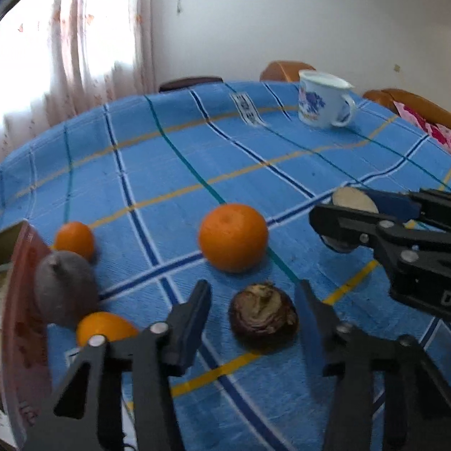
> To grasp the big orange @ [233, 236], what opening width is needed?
4.4cm
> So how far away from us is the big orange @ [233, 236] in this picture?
13.2cm
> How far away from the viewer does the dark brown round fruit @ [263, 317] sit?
10.8cm
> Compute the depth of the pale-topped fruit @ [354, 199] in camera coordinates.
12.7cm
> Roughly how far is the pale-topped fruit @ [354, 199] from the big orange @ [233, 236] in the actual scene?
8.0cm
